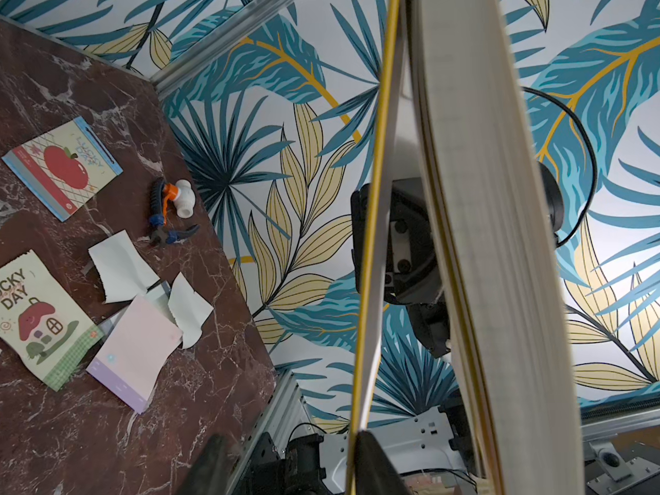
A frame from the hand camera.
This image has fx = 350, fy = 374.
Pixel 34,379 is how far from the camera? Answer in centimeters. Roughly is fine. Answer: 32 centimeters
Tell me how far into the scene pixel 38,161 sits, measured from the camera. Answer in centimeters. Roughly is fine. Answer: 39 centimeters
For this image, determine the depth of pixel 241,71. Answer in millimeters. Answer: 783 millimeters
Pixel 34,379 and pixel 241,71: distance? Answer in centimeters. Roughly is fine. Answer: 70 centimeters
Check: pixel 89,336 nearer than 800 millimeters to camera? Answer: yep
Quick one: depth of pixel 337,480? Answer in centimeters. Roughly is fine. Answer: 49 centimeters
